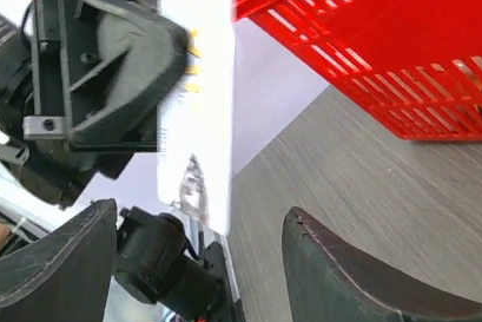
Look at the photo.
Judging by depth from the camera, is the red basket @ (448,34) farther or closer than the card? Answer: farther
From the camera's view, is the red basket @ (448,34) to the right of my hand? Write 1 for yes and 0 for no. Answer: 1
If the robot picked up the red basket @ (448,34), which horizontal direction would it need to carry it to reach the card? Answer: left
